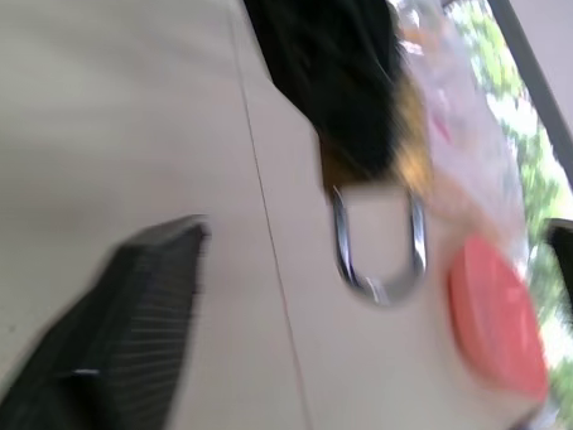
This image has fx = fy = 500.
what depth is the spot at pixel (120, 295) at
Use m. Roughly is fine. 0.07 meters
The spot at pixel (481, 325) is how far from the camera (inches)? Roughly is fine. 17 inches
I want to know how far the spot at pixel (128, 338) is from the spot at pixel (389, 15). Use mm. 74 millimeters
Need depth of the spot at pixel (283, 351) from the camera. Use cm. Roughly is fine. 28 centimeters
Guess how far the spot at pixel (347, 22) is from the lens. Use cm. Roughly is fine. 9 centimeters
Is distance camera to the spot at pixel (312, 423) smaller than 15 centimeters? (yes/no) no
